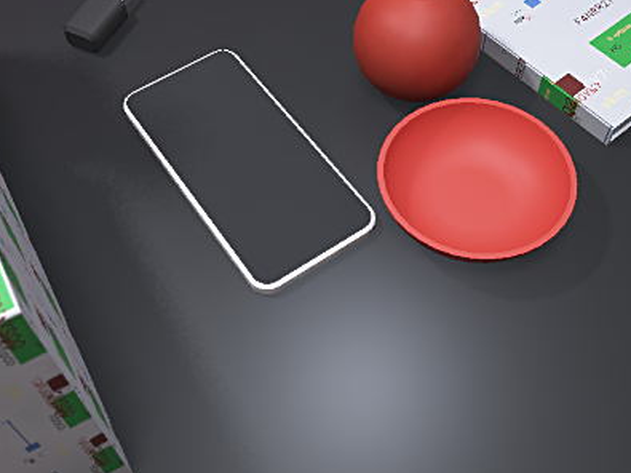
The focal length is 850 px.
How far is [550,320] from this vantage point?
0.423 metres

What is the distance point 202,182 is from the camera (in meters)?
0.460

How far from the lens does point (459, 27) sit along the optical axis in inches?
17.67

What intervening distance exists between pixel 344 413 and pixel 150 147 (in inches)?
7.39

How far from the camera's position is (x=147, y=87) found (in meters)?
0.498

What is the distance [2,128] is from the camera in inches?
19.44

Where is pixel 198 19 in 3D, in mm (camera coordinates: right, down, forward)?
(-75, -140, 538)

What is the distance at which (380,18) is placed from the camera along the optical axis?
45.2 centimetres

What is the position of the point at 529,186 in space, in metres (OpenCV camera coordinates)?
(0.116, -0.027, 0.457)

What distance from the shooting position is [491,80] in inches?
19.90

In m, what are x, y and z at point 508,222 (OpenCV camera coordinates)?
(0.102, -0.007, 0.448)

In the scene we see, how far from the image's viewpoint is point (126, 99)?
0.493 metres

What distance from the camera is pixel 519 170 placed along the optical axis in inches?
18.21
